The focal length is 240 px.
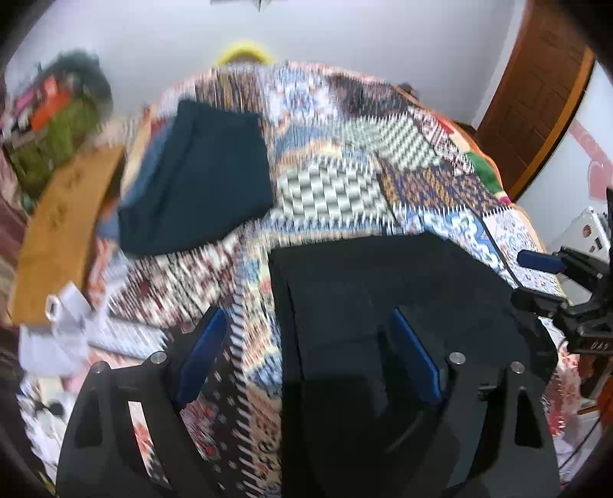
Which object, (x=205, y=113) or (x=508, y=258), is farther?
(x=205, y=113)

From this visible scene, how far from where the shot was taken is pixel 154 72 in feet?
2.820

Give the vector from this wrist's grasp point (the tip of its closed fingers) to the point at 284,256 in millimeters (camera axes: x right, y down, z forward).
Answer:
(-20, -27, 72)

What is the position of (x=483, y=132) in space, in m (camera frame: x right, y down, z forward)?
(1.709, -1.114, 1.608)

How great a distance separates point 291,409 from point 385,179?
1.109 feet

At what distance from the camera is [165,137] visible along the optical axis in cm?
35.9

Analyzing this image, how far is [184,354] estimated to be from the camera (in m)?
0.070

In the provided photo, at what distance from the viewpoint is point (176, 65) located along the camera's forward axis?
877mm

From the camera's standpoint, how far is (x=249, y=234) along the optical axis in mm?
298

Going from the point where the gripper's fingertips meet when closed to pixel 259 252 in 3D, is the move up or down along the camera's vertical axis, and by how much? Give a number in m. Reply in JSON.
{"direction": "up", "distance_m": 0.030}

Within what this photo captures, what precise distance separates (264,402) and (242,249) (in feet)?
0.518

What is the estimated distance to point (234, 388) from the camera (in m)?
0.151

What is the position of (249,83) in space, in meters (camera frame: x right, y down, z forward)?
(-0.156, -0.445, 0.513)

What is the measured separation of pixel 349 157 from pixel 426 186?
0.173 meters

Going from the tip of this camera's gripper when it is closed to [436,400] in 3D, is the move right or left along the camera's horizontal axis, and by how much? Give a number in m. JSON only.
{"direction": "right", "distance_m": 0.041}

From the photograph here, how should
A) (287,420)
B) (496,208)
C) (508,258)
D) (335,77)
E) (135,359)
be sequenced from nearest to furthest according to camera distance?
(287,420), (135,359), (508,258), (496,208), (335,77)

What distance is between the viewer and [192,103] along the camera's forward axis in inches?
14.20

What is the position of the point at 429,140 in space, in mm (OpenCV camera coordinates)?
(294, -258, 470)

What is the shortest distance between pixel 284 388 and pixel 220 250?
19.5 centimetres

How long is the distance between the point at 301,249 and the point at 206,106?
388 mm

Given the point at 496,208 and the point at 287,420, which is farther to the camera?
the point at 496,208

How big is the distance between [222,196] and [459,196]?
1.366 ft

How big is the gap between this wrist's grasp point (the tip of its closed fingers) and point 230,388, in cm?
9.7

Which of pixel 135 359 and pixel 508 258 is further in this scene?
pixel 508 258

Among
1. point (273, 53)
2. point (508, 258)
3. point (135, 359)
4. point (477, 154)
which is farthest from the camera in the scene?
point (273, 53)

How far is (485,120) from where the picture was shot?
1.526 metres

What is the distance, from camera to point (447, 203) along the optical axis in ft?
1.199
